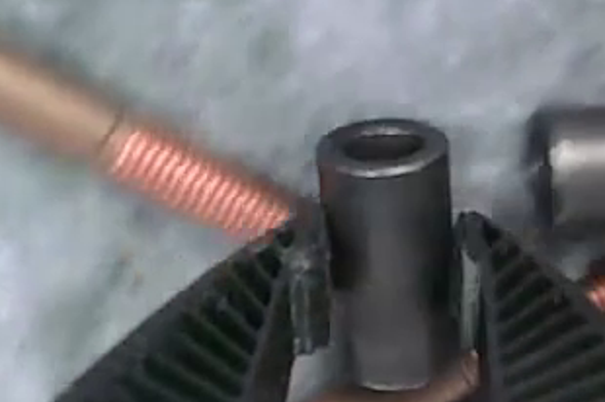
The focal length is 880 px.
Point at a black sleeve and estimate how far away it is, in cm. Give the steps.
Pixel: (381, 242)
Edges: (380, 120), (403, 389)
Apparent size = √((403 − 380)² + (389 − 120)²) = 270 px
Real size ≈ 3.6 cm
Depth = focal length × real size / apparent size = 880 × 3.6 / 270 = 11.7 cm
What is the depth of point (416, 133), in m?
0.12
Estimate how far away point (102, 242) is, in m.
0.13
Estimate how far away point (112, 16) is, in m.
0.12
